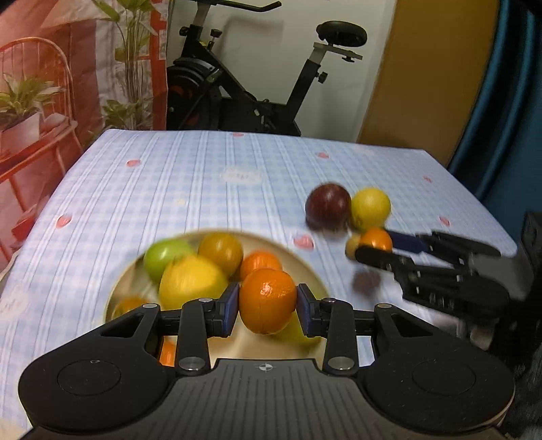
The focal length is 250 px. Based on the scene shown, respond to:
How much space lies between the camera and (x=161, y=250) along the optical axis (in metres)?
0.20

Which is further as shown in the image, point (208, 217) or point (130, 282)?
point (208, 217)

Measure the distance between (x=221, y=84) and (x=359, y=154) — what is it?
822 millimetres

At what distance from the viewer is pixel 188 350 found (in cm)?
6.7

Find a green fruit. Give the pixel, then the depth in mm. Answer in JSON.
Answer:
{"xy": [162, 255], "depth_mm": 197}

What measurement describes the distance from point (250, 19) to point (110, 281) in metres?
1.38

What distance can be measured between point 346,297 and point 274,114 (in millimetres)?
1007

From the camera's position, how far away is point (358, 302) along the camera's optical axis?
0.24m

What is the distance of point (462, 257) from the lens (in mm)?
191

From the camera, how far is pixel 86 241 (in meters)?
0.25

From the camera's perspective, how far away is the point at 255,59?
3.731ft

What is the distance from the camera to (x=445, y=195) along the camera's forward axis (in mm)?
456

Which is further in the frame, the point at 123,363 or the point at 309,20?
the point at 309,20

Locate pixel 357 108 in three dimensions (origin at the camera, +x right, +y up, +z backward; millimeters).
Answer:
(482, 644, -1192)

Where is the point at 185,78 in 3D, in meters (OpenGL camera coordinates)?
(-0.379, 0.703, -0.998)

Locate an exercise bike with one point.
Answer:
(257, 101)

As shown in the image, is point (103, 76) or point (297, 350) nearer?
point (297, 350)

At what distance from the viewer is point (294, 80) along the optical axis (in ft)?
3.83

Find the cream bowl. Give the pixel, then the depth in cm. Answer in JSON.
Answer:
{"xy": [305, 270], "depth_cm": 23.6}

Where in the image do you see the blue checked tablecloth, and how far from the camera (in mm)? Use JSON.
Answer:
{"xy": [203, 176], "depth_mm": 370}

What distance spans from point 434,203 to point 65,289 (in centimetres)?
59.4

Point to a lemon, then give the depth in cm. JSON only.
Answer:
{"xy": [190, 281], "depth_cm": 16.3}
